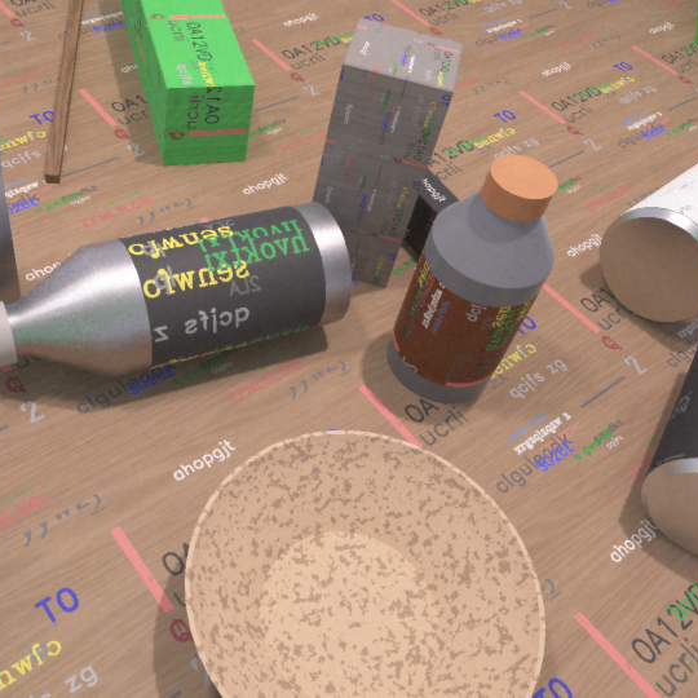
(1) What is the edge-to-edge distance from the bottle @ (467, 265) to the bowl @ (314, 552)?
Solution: 60 mm
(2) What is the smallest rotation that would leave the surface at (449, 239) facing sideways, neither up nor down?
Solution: 33 degrees
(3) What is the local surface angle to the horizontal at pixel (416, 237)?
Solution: 90 degrees
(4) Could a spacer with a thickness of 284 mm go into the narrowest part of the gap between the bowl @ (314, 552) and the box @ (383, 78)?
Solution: no
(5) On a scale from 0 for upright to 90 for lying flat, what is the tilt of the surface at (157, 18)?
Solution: 90 degrees
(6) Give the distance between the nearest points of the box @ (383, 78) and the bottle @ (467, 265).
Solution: 28 mm
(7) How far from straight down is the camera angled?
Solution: 41 degrees
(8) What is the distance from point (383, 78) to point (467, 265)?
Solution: 99 mm
